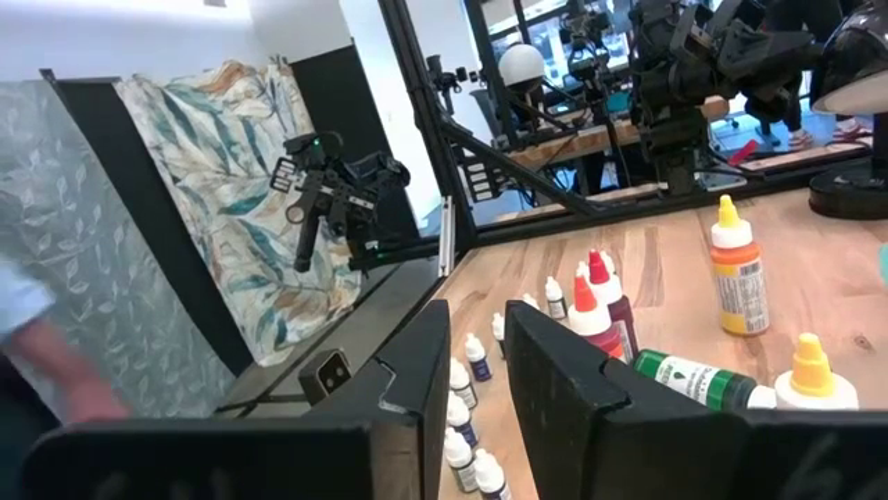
Would the green bottle at pixel (723, 389) have a bigger row number than the orange bottle at pixel (736, 252) in an image array where row 0 is the top? Yes.
If someone blew on the green bottle at pixel (723, 389) from the side facing the middle of the photo, which way would it drift in the image, right or left? Right.
Were the green bottle at pixel (723, 389) moved across to the gripper's other side, would it appear right of the gripper in the image? No.
